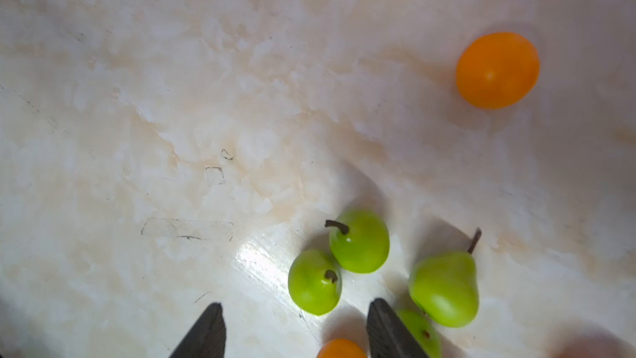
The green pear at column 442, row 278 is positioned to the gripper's right.
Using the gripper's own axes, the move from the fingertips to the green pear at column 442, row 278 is 7.1 cm to the right, 2.4 cm down and 3.5 cm forward.
